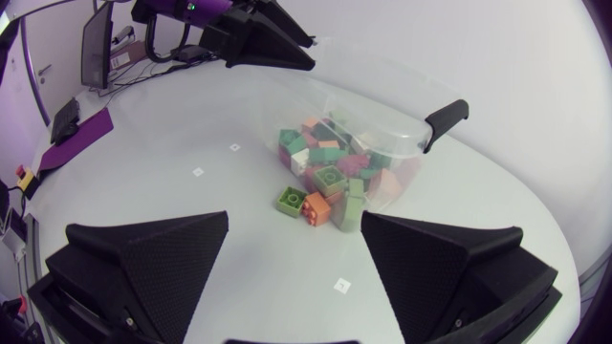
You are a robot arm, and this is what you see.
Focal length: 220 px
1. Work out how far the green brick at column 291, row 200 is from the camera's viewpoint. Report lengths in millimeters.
Its depth is about 294 millimeters.
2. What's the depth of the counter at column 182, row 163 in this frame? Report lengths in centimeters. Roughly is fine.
I'd say 36 centimeters.
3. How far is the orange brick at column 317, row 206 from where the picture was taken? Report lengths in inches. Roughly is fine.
About 10 inches.
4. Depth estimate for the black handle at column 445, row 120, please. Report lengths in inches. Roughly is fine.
It's 6 inches away.
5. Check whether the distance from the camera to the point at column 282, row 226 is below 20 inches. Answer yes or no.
Yes.
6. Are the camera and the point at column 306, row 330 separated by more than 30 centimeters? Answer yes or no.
No.
